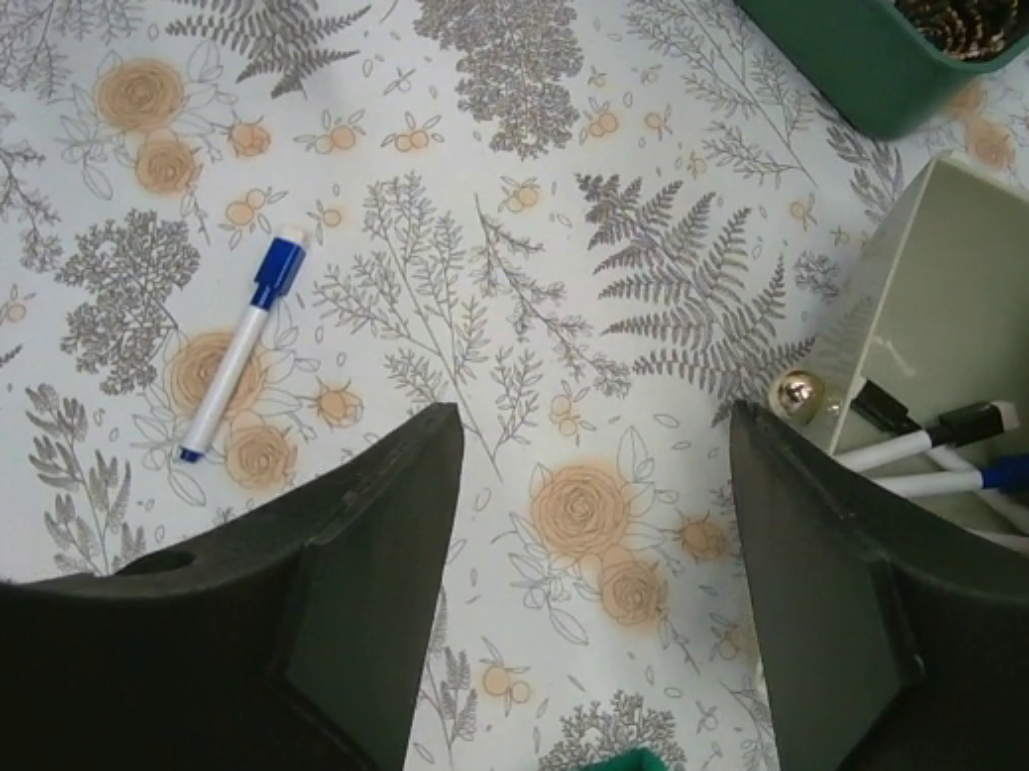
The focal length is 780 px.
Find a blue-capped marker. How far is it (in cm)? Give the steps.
Location: (286, 254)
Opposite edges: (188, 460), (298, 228)
Span in pixels = √((298 − 188)² + (460 − 228)²) = 257 px
Physical span ≈ 11.4 cm
Distance from the camera = focal length × physical span / span in pixels = 780 × 11.4 / 257 = 34.6 cm
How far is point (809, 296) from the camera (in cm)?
39.0
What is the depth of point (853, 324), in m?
0.307
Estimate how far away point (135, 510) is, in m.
0.322
